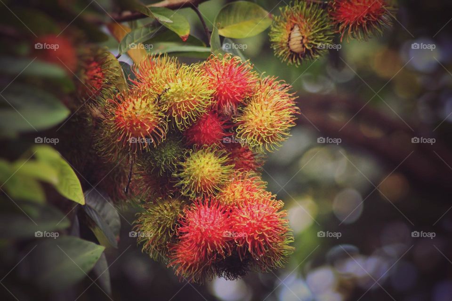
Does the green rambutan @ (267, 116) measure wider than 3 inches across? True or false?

false

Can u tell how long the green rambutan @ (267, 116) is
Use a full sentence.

The overall length of the green rambutan @ (267, 116) works out to 2.3 inches.

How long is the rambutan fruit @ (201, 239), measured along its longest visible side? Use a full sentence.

At full length, the rambutan fruit @ (201, 239) measures close to 2.5 inches.

